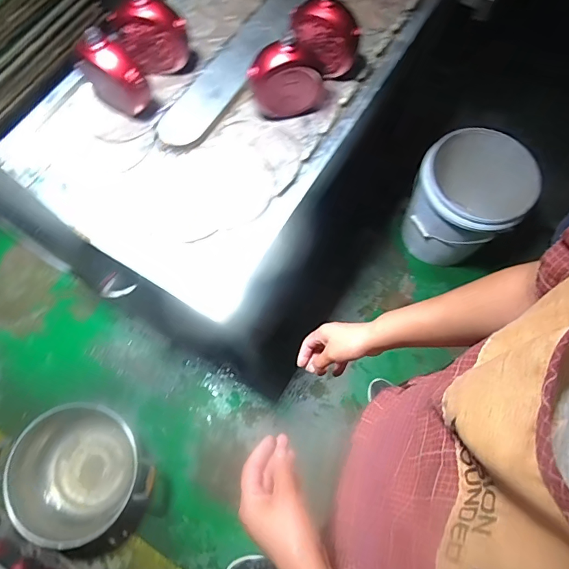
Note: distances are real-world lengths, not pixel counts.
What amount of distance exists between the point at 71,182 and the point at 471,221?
3.171 ft

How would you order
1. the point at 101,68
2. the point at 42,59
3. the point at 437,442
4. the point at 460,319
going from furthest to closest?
the point at 42,59 → the point at 101,68 → the point at 460,319 → the point at 437,442

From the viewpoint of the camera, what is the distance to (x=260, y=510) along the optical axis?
0.402 metres

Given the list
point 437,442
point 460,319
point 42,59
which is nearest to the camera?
point 437,442

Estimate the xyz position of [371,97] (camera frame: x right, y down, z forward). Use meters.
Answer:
(0.168, -0.362, 0.812)

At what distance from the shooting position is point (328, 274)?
1402 mm

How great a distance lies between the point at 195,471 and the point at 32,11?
5.445 feet

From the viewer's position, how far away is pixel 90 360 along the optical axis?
52.61 inches

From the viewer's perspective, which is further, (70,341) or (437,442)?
(70,341)

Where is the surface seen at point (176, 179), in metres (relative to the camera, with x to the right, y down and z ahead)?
(-0.206, -0.200, 0.800)

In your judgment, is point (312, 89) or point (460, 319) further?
point (312, 89)

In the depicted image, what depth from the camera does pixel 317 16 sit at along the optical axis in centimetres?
74.1

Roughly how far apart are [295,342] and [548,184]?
1066mm

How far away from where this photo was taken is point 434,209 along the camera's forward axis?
1.169m

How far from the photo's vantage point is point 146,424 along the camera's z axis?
1.266 m

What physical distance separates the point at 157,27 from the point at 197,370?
3.027ft

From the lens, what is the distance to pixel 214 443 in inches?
49.62

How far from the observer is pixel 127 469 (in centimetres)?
118.0

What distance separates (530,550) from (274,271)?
1.201 metres

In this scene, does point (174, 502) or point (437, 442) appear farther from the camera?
point (174, 502)

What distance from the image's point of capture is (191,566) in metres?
1.148

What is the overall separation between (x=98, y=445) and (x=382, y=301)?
0.971 m

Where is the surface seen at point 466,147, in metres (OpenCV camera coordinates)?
(0.520, -0.390, 1.195)
